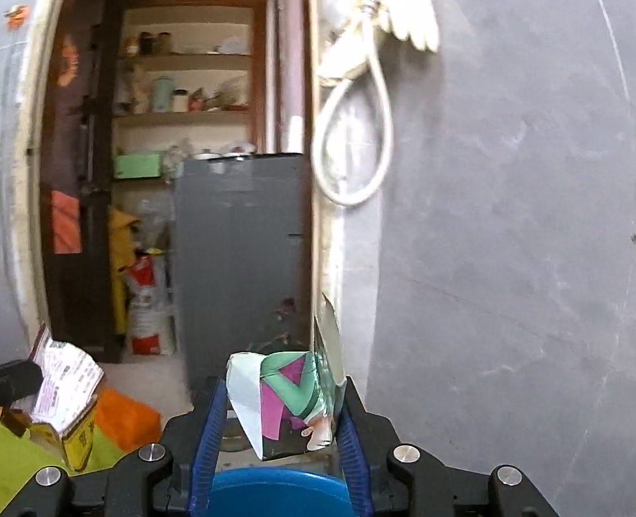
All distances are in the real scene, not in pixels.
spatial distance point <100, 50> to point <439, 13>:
57.8 in.
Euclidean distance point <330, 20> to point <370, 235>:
20.6 in.
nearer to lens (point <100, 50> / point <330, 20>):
Point <330, 20>.
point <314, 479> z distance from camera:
13.4 in.
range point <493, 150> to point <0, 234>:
38.1 in.
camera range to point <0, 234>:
21.3 in.
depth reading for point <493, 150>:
19.0 in.
